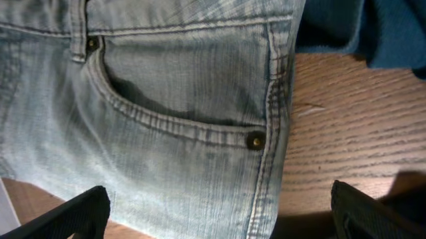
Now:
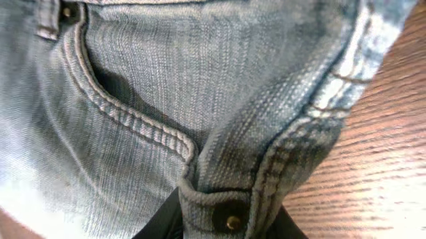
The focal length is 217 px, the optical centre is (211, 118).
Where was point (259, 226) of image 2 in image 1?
on the gripper
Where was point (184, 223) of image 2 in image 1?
on the gripper
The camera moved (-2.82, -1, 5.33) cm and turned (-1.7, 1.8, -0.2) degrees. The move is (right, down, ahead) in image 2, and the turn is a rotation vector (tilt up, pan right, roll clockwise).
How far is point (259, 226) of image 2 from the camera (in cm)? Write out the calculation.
In image 1: it moves with the camera, so can't triangulate
Estimated depth ≈ 6.4 cm
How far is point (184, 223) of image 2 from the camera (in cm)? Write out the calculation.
In image 1: it moves with the camera, so can't triangulate
Estimated depth ≈ 7.0 cm
